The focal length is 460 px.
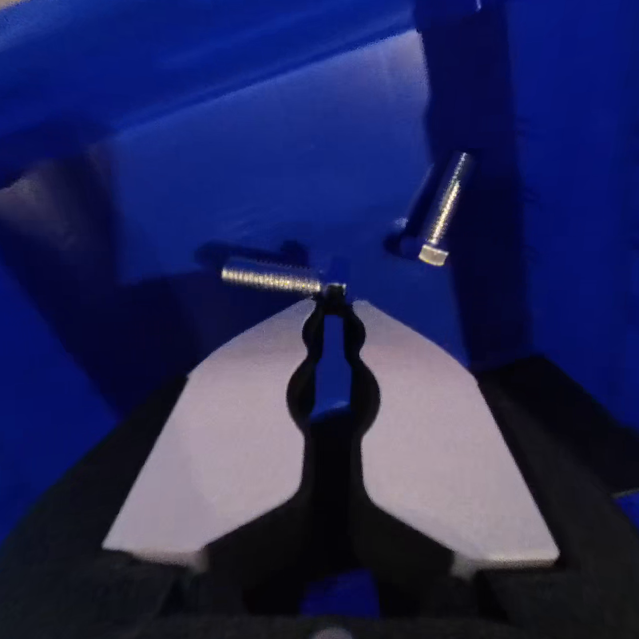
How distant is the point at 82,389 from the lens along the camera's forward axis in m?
0.182

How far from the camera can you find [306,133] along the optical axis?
15.3 cm

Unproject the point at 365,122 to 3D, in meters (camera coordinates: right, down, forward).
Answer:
(0.016, -0.064, 0.153)

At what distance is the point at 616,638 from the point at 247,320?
150 millimetres

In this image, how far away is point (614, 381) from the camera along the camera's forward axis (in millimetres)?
148

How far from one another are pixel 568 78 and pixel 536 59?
15 millimetres

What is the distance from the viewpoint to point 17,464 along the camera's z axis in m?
0.147

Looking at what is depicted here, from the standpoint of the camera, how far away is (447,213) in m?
0.156

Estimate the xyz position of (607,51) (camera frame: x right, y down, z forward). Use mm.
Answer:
(68, -63, 109)

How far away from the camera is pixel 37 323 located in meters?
0.171

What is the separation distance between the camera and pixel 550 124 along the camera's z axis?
13.8 cm

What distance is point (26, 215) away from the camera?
6.21 inches

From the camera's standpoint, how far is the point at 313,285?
0.137 m

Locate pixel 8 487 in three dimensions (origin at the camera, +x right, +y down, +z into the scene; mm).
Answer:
(-94, 51, 142)
